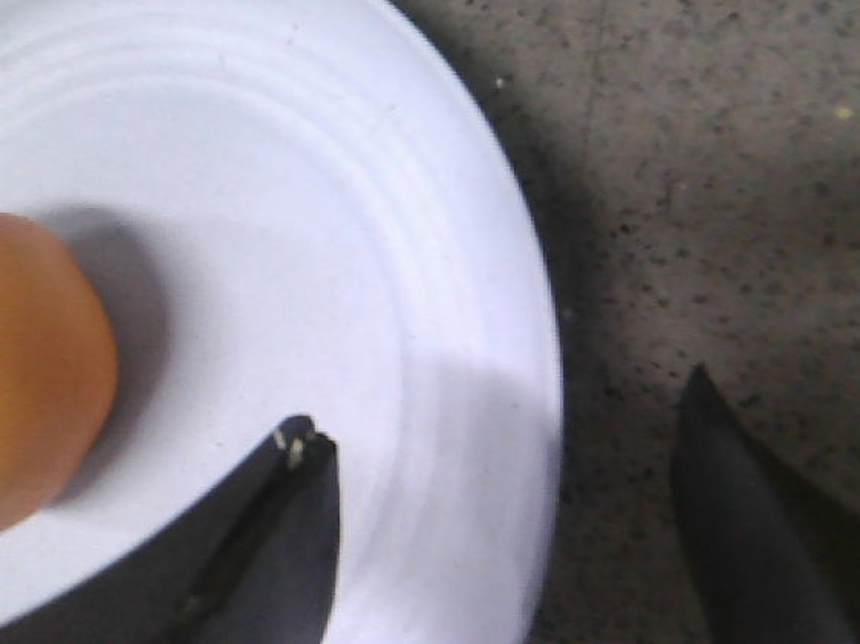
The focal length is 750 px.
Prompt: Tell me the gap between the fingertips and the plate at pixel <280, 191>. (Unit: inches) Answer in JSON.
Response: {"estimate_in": 4.0}

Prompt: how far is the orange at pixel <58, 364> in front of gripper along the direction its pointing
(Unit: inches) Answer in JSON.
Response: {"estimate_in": 1.5}

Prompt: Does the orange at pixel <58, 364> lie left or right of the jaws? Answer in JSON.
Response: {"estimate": "left"}

